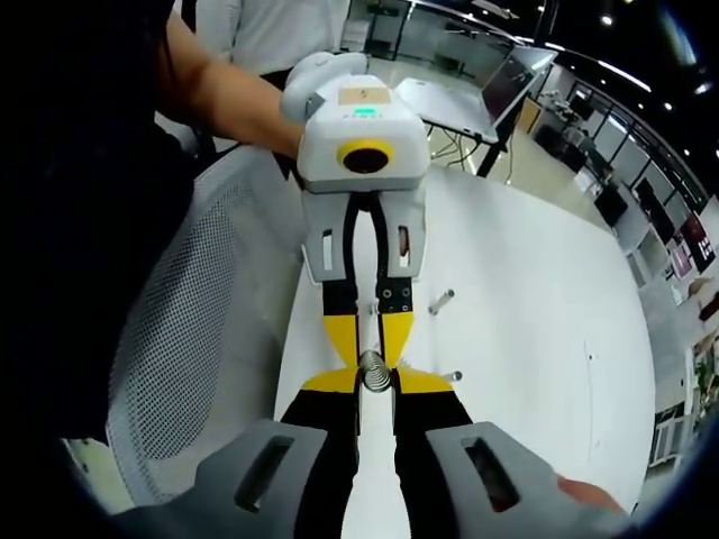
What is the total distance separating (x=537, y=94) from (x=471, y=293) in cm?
498.1

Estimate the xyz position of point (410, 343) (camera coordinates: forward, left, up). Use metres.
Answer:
(0.296, -0.053, -0.099)

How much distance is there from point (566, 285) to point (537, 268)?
10.2cm

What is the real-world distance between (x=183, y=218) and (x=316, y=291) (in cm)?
19.6

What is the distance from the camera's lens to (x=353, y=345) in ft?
0.472

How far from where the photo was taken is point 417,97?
1.456 feet

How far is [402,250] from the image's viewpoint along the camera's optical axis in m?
0.147

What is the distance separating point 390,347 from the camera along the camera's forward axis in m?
0.145

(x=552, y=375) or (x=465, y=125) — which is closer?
(x=552, y=375)

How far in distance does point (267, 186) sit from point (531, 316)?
46.3 cm

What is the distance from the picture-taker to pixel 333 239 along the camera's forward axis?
14.5 centimetres

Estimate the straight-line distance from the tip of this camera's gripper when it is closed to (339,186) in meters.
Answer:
0.111

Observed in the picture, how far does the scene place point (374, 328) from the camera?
300 mm

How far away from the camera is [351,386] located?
0.295 feet

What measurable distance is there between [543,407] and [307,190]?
0.433 m

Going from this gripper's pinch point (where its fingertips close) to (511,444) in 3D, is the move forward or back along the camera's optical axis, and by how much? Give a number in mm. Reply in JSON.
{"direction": "back", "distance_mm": 83}

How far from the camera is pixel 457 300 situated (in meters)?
0.341

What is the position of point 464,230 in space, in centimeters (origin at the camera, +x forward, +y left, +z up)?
(42.7, -18.1, 6.9)

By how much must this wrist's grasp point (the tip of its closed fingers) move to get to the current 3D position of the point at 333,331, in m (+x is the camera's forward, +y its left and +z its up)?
(0.019, 0.027, 0.021)

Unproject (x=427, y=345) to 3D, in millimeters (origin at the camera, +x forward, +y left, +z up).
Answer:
(297, -76, -104)

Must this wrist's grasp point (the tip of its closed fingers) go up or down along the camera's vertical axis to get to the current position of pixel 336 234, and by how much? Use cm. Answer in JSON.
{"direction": "up", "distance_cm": 8.2}

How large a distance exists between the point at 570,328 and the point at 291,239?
0.543m

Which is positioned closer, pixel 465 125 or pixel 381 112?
pixel 381 112

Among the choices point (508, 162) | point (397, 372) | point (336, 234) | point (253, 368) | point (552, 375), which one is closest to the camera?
point (397, 372)

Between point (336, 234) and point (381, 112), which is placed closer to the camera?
point (381, 112)

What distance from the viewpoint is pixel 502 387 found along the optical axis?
27.2 cm

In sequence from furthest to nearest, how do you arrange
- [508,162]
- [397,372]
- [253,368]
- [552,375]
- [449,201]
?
1. [508,162]
2. [449,201]
3. [552,375]
4. [253,368]
5. [397,372]
